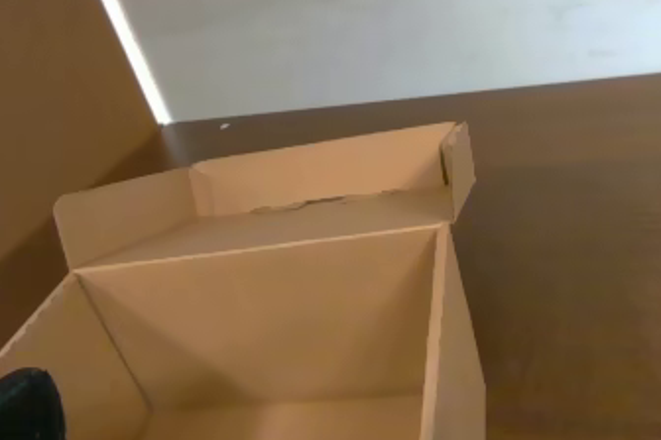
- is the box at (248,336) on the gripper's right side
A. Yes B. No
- B. No
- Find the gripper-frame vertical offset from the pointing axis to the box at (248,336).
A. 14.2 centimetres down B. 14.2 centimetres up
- A. 14.2 centimetres down
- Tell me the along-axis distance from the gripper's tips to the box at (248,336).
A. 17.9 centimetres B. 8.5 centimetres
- A. 17.9 centimetres
